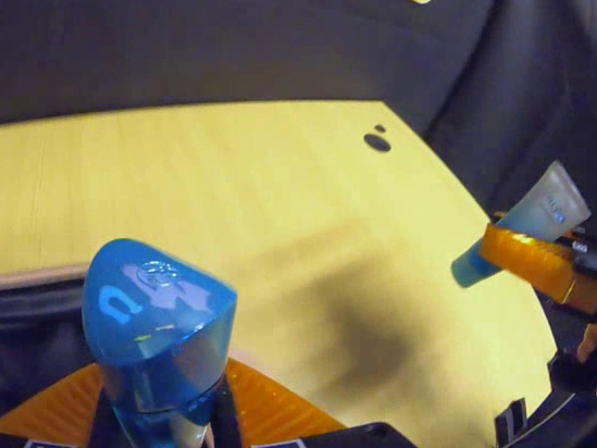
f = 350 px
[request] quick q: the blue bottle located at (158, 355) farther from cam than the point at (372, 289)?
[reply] No.
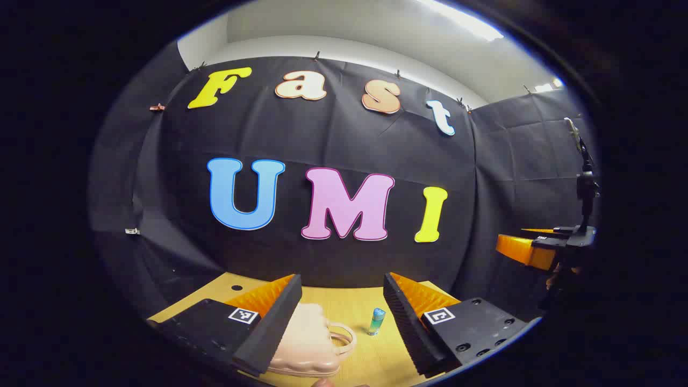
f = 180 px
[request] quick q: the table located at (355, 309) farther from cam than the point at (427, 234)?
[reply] No.
